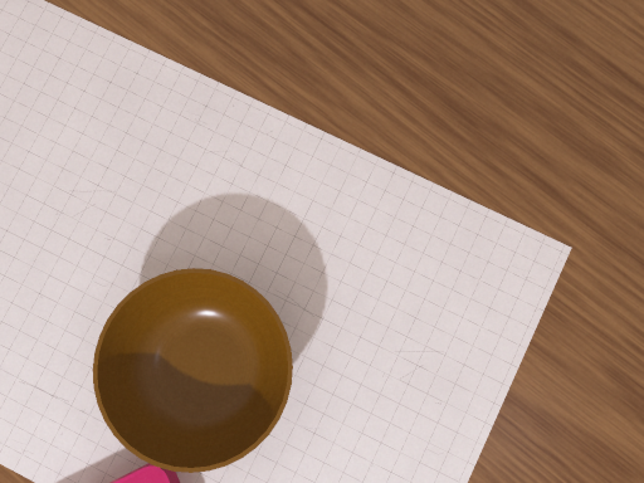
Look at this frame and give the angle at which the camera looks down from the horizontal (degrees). Roughly 83 deg.
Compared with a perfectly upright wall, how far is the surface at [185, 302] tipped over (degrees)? Roughly 44 deg.
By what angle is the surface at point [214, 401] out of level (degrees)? Roughly 4 deg.
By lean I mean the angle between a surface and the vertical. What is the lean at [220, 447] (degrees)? Roughly 29 deg.
